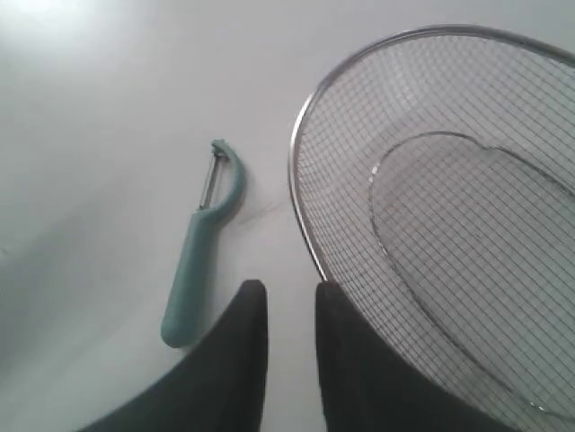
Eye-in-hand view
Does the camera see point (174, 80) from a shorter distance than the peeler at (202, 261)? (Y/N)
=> N
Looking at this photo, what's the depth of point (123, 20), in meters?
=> ~0.46 m
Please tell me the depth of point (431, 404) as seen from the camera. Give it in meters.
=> ~0.07 m
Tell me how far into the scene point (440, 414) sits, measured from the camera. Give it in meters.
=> ~0.06 m
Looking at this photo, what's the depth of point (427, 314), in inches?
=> ~11 in
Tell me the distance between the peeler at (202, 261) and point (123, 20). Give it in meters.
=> ~0.28 m
